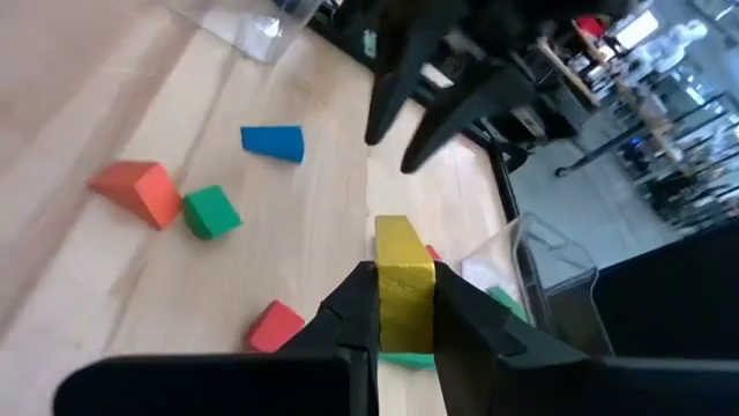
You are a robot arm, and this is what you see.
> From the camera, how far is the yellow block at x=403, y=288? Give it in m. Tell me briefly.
Approximately 0.094 m.
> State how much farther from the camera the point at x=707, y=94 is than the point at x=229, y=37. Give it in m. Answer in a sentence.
It's 3.592 m deeper.
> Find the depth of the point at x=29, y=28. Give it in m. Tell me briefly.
About 0.290 m from the camera.
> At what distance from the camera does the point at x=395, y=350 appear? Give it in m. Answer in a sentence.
The camera is 0.098 m from the point at x=395, y=350.
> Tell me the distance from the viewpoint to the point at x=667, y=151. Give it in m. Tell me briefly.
4.299 m or so.
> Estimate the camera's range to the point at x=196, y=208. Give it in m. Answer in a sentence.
I'd estimate 0.279 m.
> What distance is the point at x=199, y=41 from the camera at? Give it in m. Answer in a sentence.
It's about 0.401 m away.
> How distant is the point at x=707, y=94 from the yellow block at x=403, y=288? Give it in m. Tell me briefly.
5.482 m
